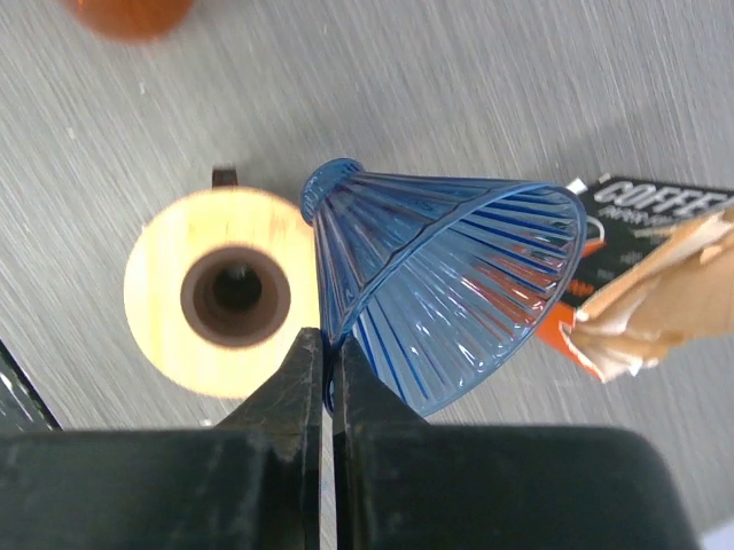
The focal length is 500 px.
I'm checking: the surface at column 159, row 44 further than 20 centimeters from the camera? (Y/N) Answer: Y
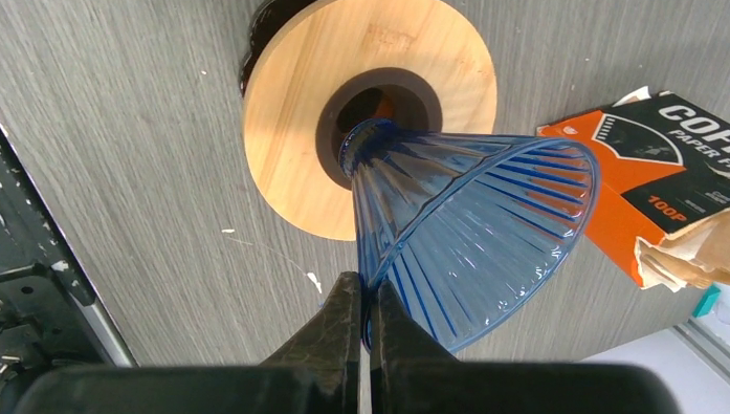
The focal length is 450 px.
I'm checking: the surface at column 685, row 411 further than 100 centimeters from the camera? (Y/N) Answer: N
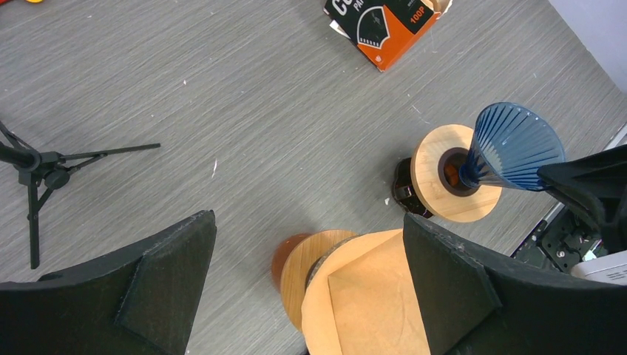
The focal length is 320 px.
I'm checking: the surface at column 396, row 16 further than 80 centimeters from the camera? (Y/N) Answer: N
